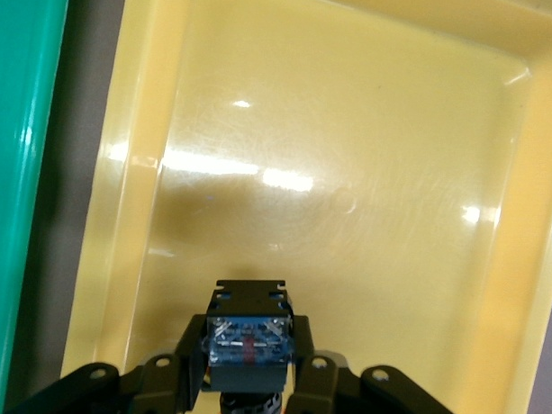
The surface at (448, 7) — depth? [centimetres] 19.7 centimetres
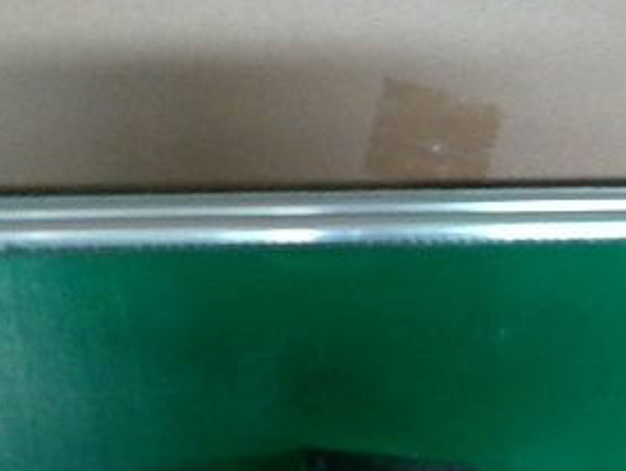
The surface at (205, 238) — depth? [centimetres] 14.5 centimetres
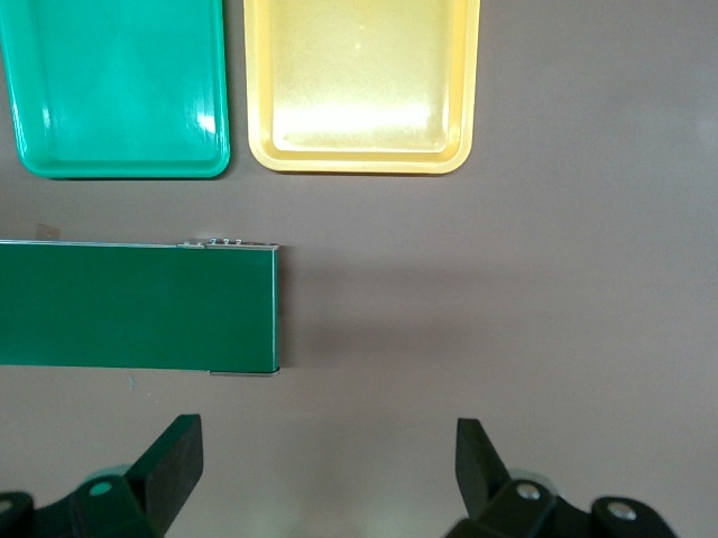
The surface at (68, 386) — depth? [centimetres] 59.6 centimetres
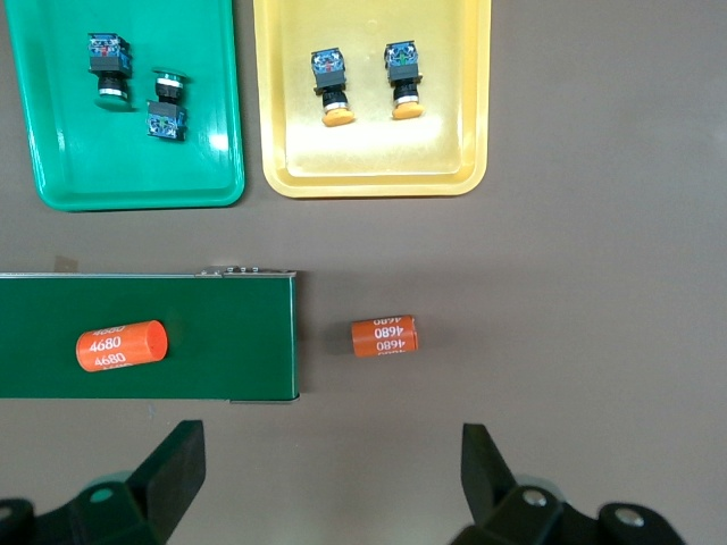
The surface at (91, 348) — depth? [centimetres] 48.7 centimetres
